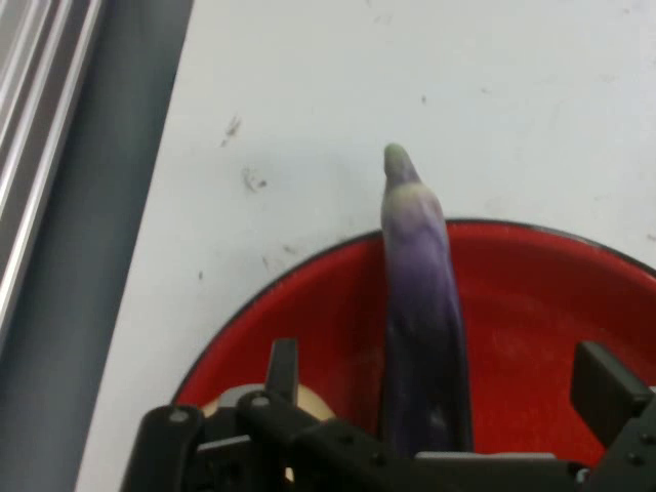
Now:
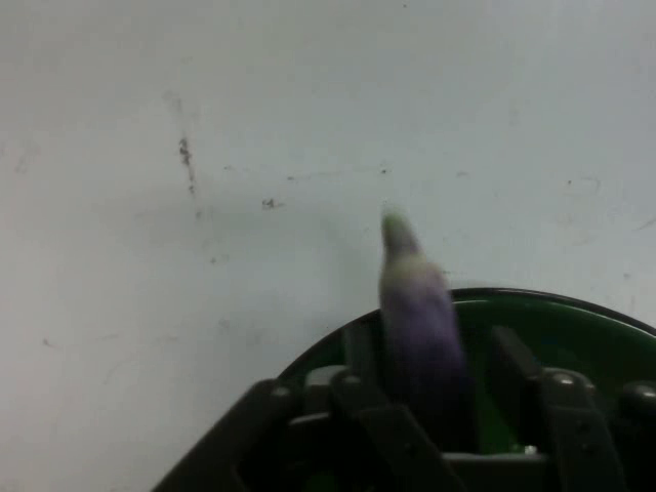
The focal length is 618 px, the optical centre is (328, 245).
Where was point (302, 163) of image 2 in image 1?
out of view
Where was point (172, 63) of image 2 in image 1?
out of view
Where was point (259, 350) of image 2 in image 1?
out of view
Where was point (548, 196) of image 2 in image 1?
out of view
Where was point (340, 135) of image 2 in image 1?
out of view
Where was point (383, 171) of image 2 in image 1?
out of view
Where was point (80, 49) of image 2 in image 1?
out of view
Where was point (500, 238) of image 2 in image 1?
out of view
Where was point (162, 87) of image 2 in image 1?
out of view
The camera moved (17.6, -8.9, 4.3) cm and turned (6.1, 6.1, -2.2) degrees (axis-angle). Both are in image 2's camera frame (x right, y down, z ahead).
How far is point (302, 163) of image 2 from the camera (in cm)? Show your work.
Same point in image 1: out of view, so can't triangulate
Depth: about 32.2 cm
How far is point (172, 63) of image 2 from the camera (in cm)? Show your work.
Same point in image 1: out of view, so can't triangulate
Depth: about 36.4 cm
